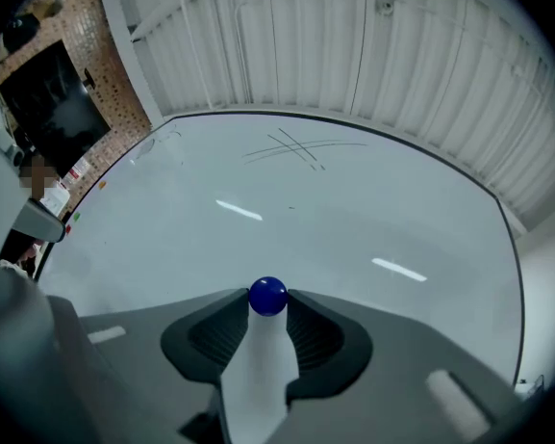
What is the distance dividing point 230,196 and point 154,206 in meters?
0.13

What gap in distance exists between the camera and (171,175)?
0.733ft

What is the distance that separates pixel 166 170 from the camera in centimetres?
23.5

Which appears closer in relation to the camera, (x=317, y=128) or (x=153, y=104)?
(x=317, y=128)

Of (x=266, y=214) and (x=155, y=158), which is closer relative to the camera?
(x=266, y=214)

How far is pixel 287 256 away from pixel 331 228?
56 mm

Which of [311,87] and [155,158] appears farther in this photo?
[311,87]

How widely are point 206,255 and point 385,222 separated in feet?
0.67

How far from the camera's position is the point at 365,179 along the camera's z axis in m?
0.19

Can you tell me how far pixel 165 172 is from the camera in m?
0.23

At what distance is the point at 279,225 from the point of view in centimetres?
15.7

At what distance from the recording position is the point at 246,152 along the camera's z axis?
9.39 inches

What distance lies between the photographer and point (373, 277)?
0.396 feet

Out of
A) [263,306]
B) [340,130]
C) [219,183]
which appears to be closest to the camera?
[263,306]

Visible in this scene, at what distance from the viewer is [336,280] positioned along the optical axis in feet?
0.40

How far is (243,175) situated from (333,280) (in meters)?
0.18

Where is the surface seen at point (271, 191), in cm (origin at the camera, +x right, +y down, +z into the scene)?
(-0.7, -4.0, 18.4)

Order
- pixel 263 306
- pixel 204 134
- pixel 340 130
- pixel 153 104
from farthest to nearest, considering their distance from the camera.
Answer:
pixel 153 104 > pixel 204 134 > pixel 340 130 > pixel 263 306

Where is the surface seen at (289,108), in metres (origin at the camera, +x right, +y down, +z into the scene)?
(0.128, -1.133, 1.221)

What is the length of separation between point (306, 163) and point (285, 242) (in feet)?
0.44

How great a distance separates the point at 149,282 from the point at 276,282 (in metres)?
0.14

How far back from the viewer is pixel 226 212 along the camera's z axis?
0.17 m

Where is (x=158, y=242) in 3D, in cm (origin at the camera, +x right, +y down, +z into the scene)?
(-15.1, 2.7, 15.2)
